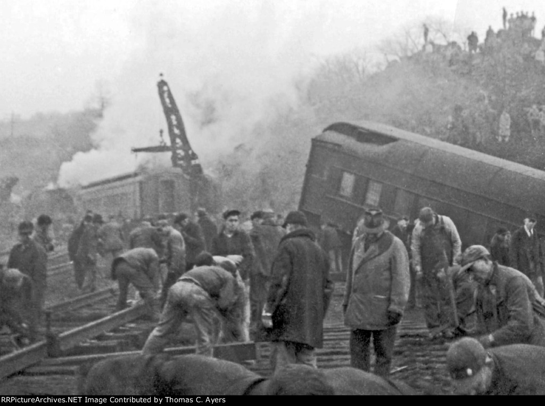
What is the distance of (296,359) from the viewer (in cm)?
659

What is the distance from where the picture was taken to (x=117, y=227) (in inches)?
647

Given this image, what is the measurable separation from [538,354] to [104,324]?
726 cm

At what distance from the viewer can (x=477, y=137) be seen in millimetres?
32000

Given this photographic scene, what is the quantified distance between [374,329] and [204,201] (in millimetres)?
20965

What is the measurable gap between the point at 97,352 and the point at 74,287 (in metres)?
8.80

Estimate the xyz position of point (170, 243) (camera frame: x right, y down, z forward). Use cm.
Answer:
(-155, 61, 1152)

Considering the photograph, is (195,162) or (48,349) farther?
(195,162)

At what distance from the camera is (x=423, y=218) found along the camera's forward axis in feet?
32.2

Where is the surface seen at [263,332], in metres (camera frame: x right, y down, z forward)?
(-0.08, 1.12, 6.61)

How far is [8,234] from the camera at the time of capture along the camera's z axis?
24094 mm

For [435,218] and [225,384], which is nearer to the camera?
[225,384]

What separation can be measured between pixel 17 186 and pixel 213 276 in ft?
72.7

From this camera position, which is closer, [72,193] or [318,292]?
[318,292]

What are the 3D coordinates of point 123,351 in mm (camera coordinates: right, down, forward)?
(-1675, 1675, 8586)

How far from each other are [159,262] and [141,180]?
15.3 m

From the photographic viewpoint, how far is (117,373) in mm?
4562

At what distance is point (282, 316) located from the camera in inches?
256

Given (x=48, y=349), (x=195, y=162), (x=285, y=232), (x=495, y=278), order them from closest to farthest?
(x=495, y=278), (x=48, y=349), (x=285, y=232), (x=195, y=162)

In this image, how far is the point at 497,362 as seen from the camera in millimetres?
4320

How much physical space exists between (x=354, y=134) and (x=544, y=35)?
64.8 ft

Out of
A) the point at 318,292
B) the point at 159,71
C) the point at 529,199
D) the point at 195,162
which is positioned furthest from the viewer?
the point at 195,162

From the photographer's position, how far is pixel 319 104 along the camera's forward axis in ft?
120
